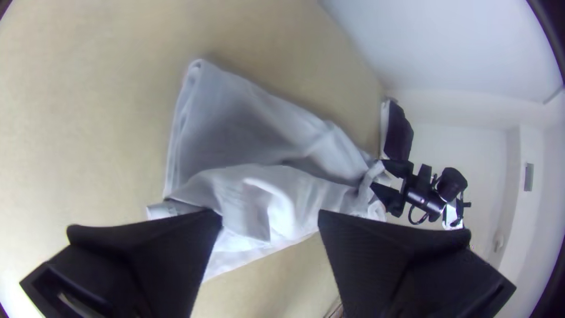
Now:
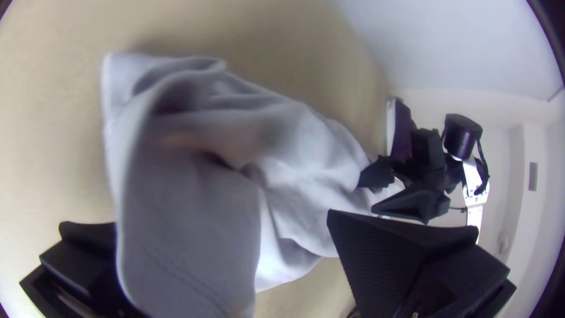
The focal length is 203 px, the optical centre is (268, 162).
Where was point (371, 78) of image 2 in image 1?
[366, 82]
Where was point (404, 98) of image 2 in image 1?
[399, 98]
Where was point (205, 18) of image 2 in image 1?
[245, 47]
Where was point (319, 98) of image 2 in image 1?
[321, 103]
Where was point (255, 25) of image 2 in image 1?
[276, 51]
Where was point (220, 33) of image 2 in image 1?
[255, 58]
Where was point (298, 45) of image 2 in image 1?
[306, 62]
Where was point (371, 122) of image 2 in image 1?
[365, 121]
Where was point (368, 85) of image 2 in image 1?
[364, 89]
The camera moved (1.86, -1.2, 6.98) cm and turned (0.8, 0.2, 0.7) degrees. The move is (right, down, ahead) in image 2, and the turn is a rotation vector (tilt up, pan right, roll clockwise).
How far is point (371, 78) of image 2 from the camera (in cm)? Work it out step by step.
Same point in image 1: (366, 82)
Lens distortion: too large to triangulate
Depth ≈ 39.8 cm
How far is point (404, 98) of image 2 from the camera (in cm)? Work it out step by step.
Same point in image 1: (399, 98)
Lens distortion: too large to triangulate
Depth ≈ 97.1 cm
